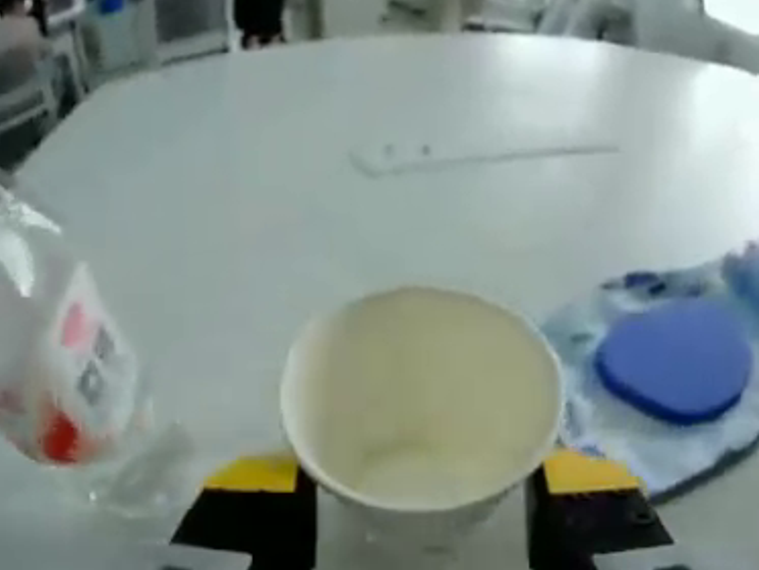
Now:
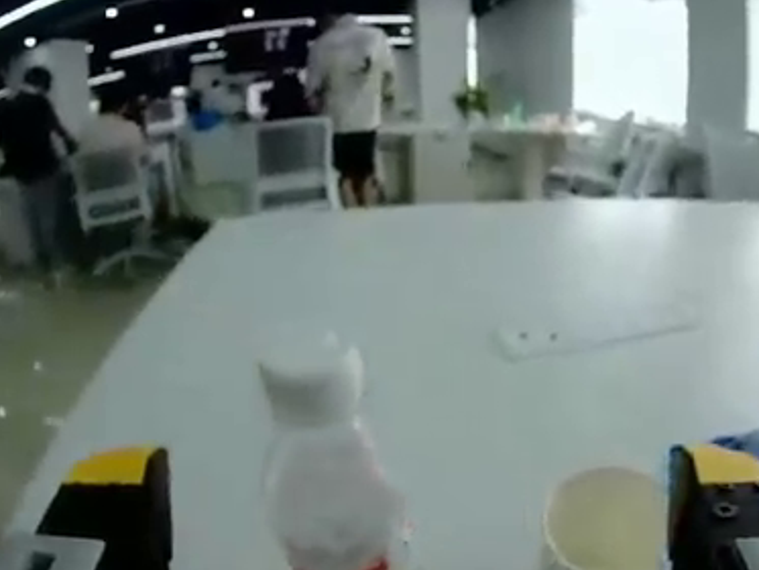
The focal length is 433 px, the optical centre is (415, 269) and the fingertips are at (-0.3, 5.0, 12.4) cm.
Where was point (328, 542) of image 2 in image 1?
[6, 393]
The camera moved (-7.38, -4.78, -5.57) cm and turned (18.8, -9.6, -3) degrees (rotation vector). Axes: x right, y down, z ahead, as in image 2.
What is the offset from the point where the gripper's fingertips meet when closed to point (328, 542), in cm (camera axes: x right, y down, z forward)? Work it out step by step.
Same point in image 1: (6, 393)
Lens distortion: too large to triangulate
Estimated depth ≈ 13.0 cm
Right of the camera ≈ -3.1 cm
Down from the camera ≈ 9.8 cm
From the fingertips = (right, down, depth) - fingertips = (-3.1, 9.8, 13.0) - (-0.3, 5.0, 12.4) = (-2.8, 4.8, 0.6) cm
Between the fingers? no
